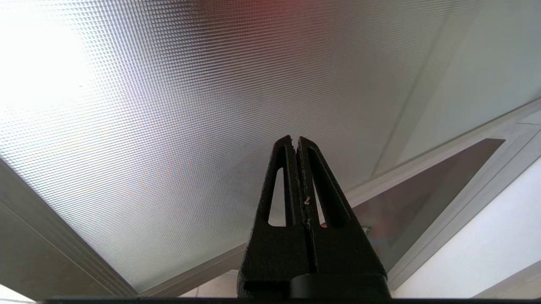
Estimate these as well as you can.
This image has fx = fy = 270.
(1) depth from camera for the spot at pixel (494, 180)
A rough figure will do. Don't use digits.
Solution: fifty centimetres
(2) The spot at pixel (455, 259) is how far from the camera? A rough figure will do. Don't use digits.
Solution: sixty-five centimetres
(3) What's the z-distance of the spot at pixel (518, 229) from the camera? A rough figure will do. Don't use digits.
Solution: forty-nine centimetres
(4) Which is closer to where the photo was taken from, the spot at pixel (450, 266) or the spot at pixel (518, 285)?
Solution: the spot at pixel (518, 285)
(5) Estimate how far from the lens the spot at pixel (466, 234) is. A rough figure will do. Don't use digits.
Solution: sixty-two centimetres
